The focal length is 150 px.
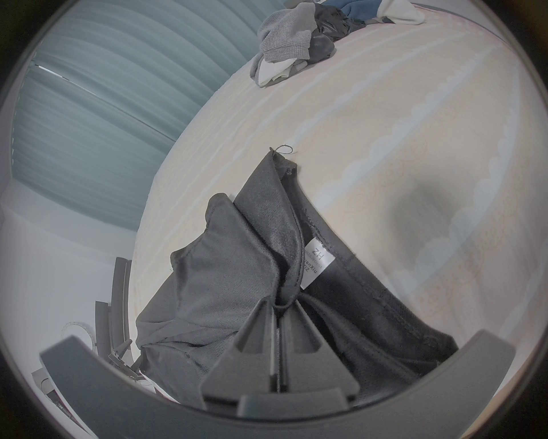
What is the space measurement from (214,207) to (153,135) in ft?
5.192

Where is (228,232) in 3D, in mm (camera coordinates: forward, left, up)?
(138, 43, -12)

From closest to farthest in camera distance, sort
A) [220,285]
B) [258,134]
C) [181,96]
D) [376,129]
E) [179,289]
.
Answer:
[376,129] → [220,285] → [179,289] → [258,134] → [181,96]

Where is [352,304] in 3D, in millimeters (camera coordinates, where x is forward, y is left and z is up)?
(71, -45, -48)

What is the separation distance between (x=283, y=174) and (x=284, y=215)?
36 millimetres

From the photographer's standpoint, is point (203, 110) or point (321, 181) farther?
point (203, 110)

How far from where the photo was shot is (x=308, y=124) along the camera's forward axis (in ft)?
0.461

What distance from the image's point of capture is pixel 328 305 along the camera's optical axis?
2.97 inches

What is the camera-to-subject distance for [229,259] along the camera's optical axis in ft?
0.425

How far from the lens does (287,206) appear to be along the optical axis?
0.101 metres

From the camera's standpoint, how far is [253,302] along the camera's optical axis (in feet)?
0.336

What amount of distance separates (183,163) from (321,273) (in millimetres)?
518

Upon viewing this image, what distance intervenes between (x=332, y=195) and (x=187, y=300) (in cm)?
18.8

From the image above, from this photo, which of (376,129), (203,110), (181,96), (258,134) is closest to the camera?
(376,129)

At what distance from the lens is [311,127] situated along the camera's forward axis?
0.136m

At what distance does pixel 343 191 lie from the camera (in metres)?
0.100

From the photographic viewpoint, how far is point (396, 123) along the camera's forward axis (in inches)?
3.33

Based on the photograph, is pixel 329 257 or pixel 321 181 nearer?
pixel 329 257

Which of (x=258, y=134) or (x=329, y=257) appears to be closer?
(x=329, y=257)

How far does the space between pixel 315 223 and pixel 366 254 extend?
0.129 feet

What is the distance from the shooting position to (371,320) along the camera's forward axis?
0.207 feet

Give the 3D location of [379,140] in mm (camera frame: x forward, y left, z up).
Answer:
(91, -82, 61)

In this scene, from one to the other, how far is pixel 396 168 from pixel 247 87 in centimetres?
46.4
